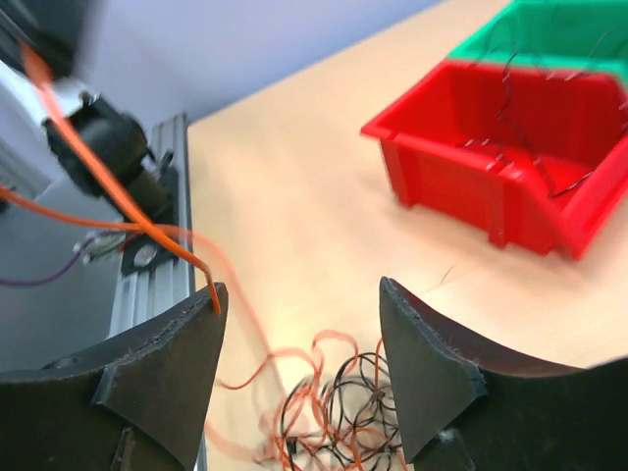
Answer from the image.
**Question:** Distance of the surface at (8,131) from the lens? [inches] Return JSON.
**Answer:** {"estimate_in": 23.8}

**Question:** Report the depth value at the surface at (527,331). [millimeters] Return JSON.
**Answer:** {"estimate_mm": 243}

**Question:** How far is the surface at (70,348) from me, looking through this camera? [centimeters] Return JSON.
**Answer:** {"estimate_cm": 38.3}

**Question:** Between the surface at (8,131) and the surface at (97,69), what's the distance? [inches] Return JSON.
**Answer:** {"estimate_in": 6.7}

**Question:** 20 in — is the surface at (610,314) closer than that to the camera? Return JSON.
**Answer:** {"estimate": true}

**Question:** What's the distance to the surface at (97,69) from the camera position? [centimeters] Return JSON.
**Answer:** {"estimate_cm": 63.9}

